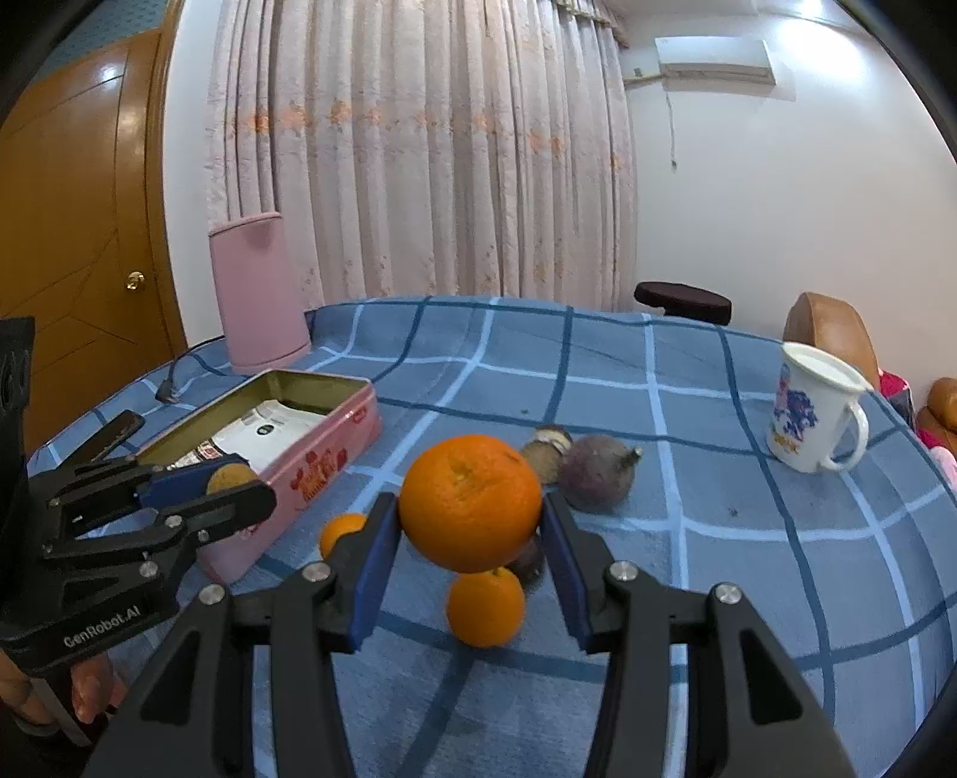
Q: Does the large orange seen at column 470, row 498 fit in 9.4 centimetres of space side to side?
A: yes
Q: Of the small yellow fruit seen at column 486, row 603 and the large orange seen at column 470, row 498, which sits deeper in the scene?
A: the small yellow fruit
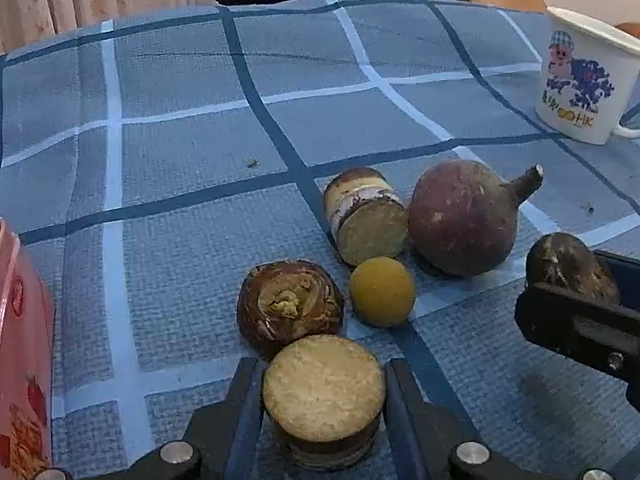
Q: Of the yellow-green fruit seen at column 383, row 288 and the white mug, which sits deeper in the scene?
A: the white mug
